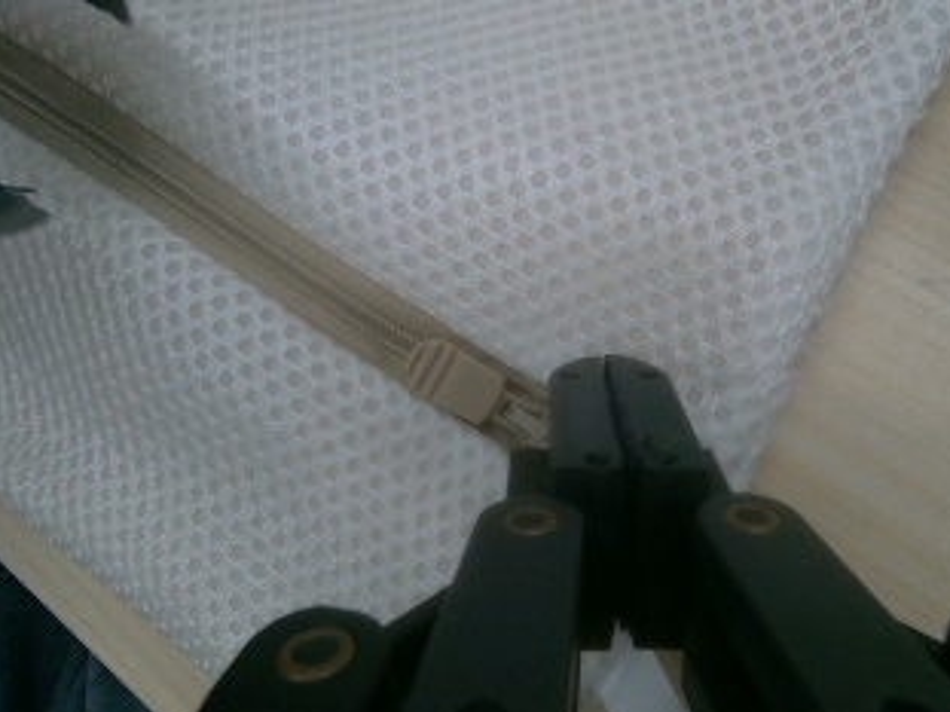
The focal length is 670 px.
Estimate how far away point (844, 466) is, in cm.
10.5
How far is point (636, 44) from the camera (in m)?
0.115
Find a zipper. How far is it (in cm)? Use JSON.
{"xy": [456, 377], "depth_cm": 9.8}
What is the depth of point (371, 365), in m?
0.103
